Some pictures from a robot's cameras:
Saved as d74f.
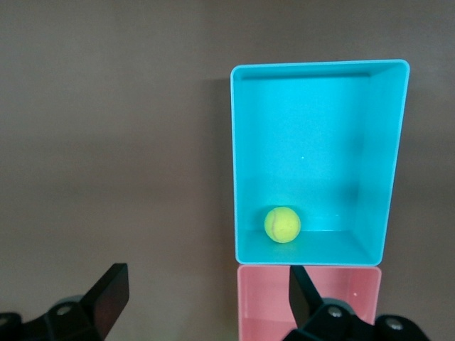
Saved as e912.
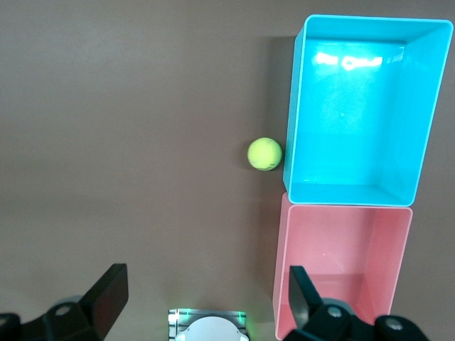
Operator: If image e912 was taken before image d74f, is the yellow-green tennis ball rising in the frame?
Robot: no
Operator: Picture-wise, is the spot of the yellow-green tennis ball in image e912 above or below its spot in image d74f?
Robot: above
